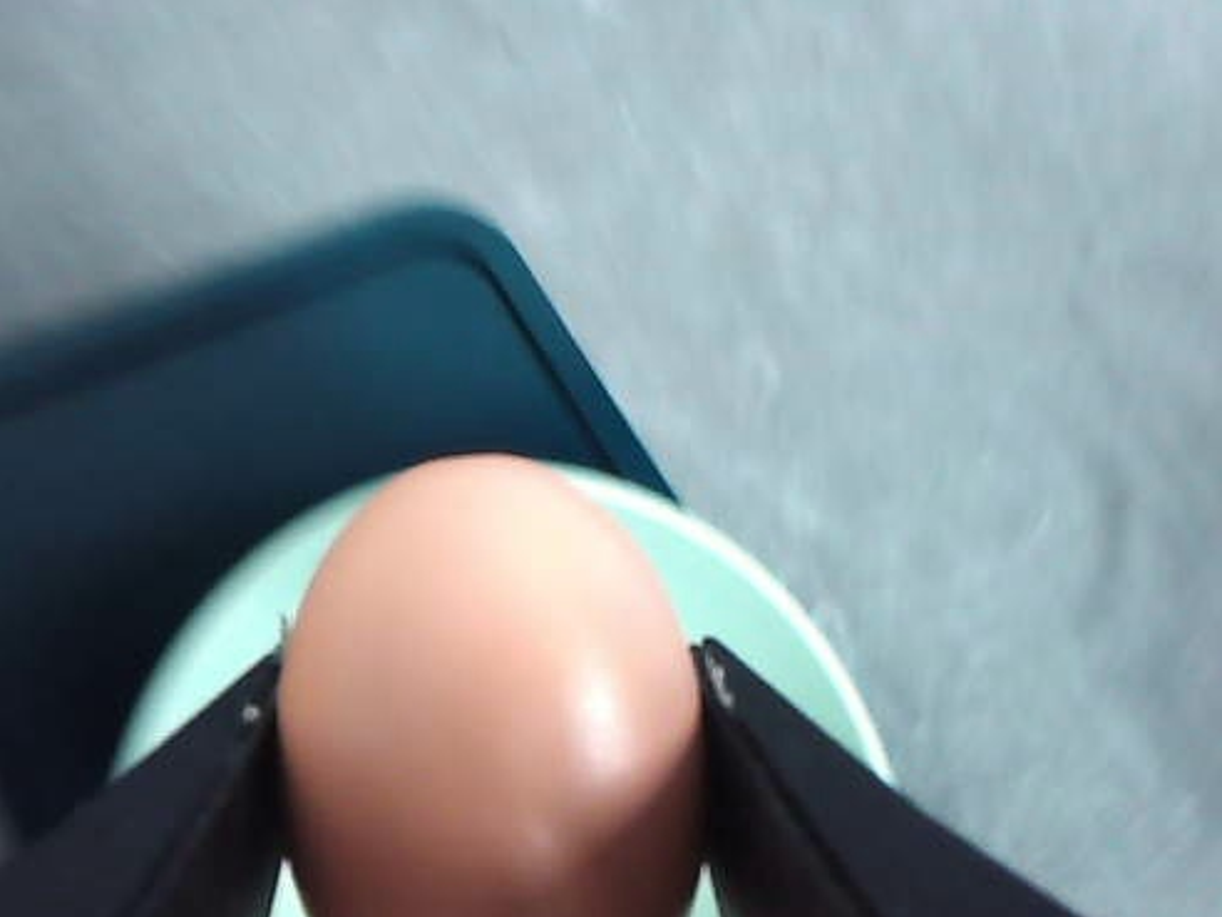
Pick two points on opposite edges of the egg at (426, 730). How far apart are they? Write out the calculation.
Actual span ≈ 4.0 cm
Edge pixels: (279, 730), (699, 730)
Span in the image = 699 - 279 = 420 px
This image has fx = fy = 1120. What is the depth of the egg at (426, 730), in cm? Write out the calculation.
Distance from the camera = focal length × actual span / span in the image = 1120 × 4.0 / 420 = 10.7 cm
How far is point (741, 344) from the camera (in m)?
0.32
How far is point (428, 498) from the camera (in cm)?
11.0
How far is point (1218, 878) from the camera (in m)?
0.29
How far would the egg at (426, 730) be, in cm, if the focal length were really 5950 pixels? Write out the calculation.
Distance from the camera = focal length × actual span / span in the image = 5950 × 4.0 / 420 = 56.7 cm
